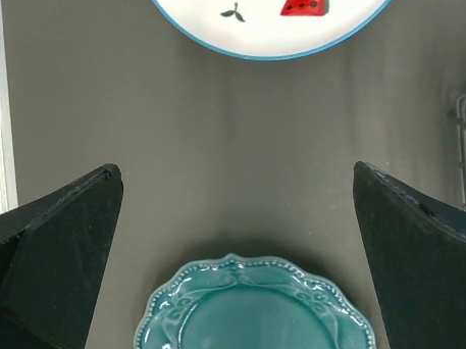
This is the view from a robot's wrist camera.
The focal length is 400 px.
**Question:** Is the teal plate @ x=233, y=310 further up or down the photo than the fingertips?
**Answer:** down

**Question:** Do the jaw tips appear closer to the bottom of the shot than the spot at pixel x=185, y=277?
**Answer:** no

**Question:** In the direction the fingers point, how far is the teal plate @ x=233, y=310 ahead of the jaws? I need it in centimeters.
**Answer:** 1.2 cm

